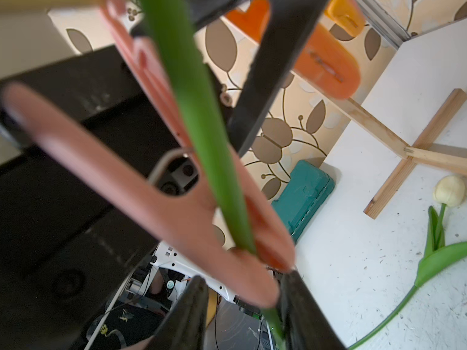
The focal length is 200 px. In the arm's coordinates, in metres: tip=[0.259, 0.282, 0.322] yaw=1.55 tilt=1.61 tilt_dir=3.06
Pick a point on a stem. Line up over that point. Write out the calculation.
Stem: at (379, 327)
Spot straight below the gripper: (242, 286)
Gap right in the picture ≈ -0.096 m, ignoring height (the point only appears right of the landing spot because of the viewpoint)
Gap up in the picture ≈ 0.138 m, ignoring height (the point only appears below the landing spot because of the viewpoint)
Picture right, in the arm's axes = (cos(yaw), sin(yaw)) = (cos(1.55), sin(1.55)) = (0.021, 1.000)
Picture up, in the arm's axes = (-sin(yaw), cos(yaw)) = (-1.000, 0.021)
Move = gap right × picture right + gap up × picture up = -0.096 × (0.021, 1.000) + 0.138 × (-1.000, 0.021) = (-0.140, -0.093) m
Target = tip + move = (0.259, 0.282) + (-0.140, -0.093) = (0.119, 0.189) m
Distance to move = √((-0.140)² + (-0.093)²) = 0.168 m
Already lined up (within 0.02 m)? 0.168 ≥ 0.02, so no
